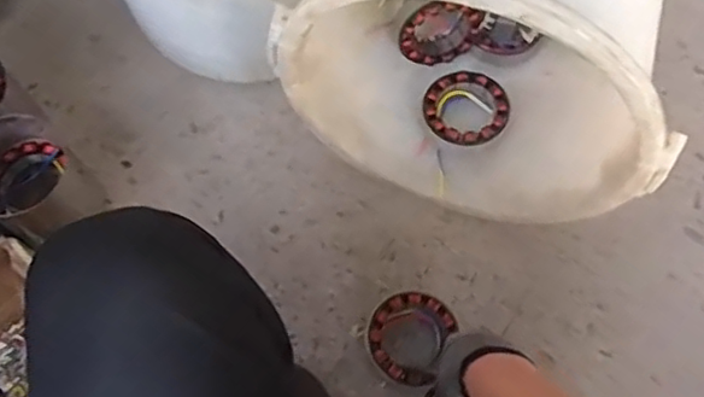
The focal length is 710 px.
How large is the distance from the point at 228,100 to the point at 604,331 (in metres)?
0.589

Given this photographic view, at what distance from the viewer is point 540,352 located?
0.901m

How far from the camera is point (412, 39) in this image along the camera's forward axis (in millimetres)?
957

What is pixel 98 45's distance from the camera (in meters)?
0.993

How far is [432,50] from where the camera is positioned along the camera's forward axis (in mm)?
964

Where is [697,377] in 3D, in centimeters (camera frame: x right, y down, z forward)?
(43.6, 22.5, 89.9)

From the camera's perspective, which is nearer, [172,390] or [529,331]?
[172,390]

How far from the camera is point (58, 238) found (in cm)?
48.1

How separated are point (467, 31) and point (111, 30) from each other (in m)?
0.492

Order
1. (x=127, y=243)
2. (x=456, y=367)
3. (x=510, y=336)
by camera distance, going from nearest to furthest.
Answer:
(x=127, y=243)
(x=456, y=367)
(x=510, y=336)

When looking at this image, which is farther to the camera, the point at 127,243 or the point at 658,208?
the point at 658,208

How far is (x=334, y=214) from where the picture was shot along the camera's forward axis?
0.950 metres

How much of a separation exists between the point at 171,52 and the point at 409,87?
1.037 ft

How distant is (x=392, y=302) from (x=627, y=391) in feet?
1.047

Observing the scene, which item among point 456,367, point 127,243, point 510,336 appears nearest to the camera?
point 127,243

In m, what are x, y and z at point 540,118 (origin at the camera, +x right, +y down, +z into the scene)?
(0.253, -0.107, 0.954)

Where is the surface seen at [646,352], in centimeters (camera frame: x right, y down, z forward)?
(37.6, 19.7, 90.9)

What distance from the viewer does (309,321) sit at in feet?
2.973

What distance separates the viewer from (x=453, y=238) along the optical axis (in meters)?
0.947

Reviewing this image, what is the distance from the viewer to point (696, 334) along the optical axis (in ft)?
2.991

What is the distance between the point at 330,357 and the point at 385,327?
0.085 m

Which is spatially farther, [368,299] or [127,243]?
[368,299]

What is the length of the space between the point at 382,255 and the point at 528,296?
196 mm
